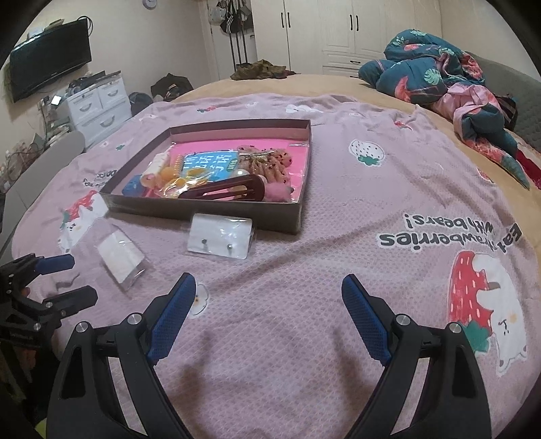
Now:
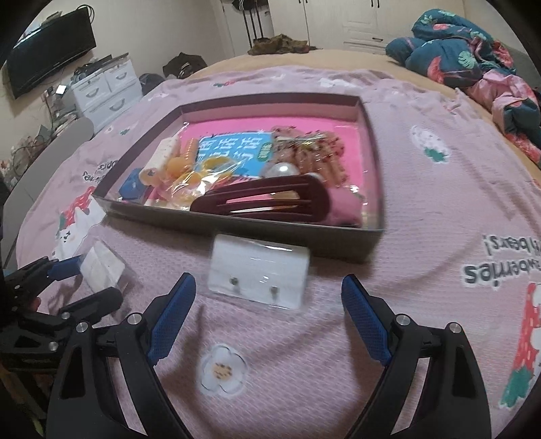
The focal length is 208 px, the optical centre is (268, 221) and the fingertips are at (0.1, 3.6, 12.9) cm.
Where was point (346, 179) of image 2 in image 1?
[287, 180]
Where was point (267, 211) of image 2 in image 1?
[228, 199]
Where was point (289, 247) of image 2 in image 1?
[240, 219]
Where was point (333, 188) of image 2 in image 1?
[272, 183]
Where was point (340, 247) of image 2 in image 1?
[273, 219]
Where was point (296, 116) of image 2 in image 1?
[261, 138]
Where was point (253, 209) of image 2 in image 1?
[220, 199]
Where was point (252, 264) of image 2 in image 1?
[216, 231]
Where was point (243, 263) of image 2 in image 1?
[210, 230]
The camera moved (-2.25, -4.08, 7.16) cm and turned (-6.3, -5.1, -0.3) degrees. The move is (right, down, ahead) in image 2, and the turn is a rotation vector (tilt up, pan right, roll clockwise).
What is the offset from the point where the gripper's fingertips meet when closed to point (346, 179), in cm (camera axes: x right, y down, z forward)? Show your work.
Same point in image 1: (287, 180)
Lens distortion: too large to triangulate
Estimated depth ≈ 16.4 cm
Right of the camera ≈ 6.5 cm
Down from the camera ≈ -3.6 cm
Offset = (right, down, depth) − fingertips = (6.5, -3.6, 16.4) − (0.1, 3.6, 12.9) = (6.4, -7.2, 3.5) cm
Between the fingers? no
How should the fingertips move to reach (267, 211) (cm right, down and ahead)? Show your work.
Same point in image 1: (228, 199)
Lens distortion: small
Corrected for the turn = (228, 199) rotated by (6.3, 5.1, 0.3) degrees = (247, 176)
Disparity in y = 176 − 211 = -35 px
Pixels from centre = 176 − 221 = -45 px
Depth = (focal length × move down − pixels from centre × move ahead) ÷ disparity = (208 × (-4.08) − (-45) × 7.16) ÷ (-35) = (-848.64 − (-322.2)) ÷ (-35) = -526.44 ÷ (-35) = 15.0 cm
Right of the camera = (x − centre x) × depth ÷ focal length = (267 − 268) × 15.0 ÷ 208 = -0.1 cm
Down from the camera = (y − centre y) × depth ÷ focal length = (211 − 221) × 15.0 ÷ 208 = -0.7 cm
Offset = (right, down, depth) − fingertips = (-0.1, -0.7, 15.0) − (0.1, 3.6, 12.9) = (-0.2, -4.3, 2.1) cm
Between the fingers? no
